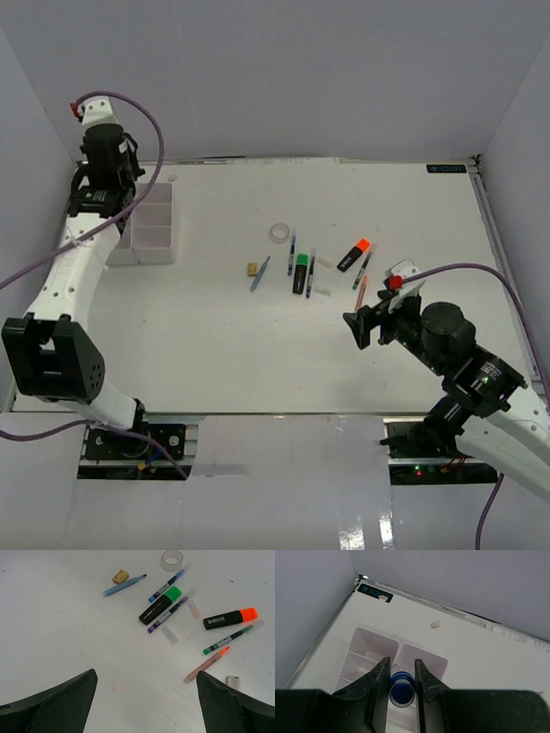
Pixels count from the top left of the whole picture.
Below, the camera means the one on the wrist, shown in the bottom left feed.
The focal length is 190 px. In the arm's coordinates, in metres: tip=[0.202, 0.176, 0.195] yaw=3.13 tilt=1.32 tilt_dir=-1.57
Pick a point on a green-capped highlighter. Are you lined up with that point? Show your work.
Green-capped highlighter: pixel (160, 605)
Going straight down, the gripper lands at: (152, 709)
Gap right in the picture ~ 0.013 m
Gap up in the picture ~ 0.199 m
Picture right, in the arm's axes = (cos(yaw), sin(yaw)) = (cos(3.13), sin(3.13)) = (-1.000, 0.012)
Picture up, in the arm's axes = (-sin(yaw), cos(yaw)) = (-0.012, -1.000)
Move = gap right * picture right + gap up * picture up = 0.013 * (-1.000, 0.012) + 0.199 * (-0.012, -1.000) = (-0.015, -0.199) m
Goal = tip + move = (0.202, 0.176) + (-0.015, -0.199) = (0.187, -0.023) m
Length of the move = sqrt((-0.015)**2 + (-0.199)**2) = 0.200 m
Lined up (within 0.02 m)? 0.200 >= 0.02, so no
